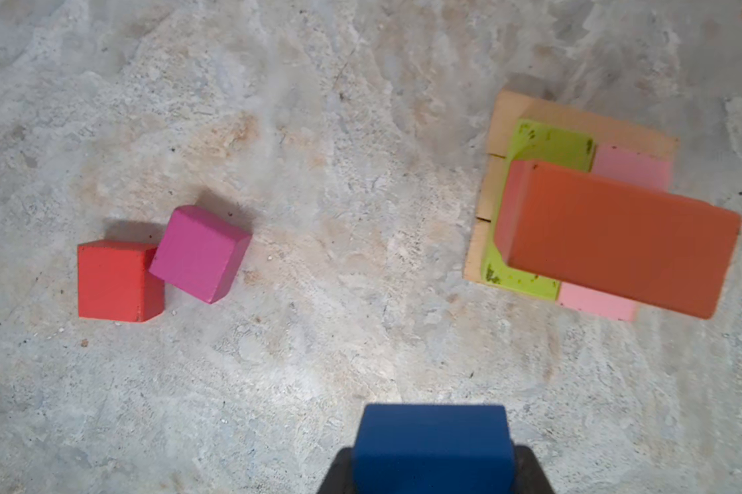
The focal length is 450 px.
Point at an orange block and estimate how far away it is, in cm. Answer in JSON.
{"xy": [612, 236], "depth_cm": 12.5}
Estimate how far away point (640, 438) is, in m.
0.209
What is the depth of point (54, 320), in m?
0.212
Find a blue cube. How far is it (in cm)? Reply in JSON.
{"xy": [430, 455], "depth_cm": 8.2}
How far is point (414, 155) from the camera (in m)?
0.198
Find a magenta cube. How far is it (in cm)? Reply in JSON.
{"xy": [201, 253], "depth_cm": 19.0}
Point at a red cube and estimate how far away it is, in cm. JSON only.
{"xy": [121, 292], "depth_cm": 19.4}
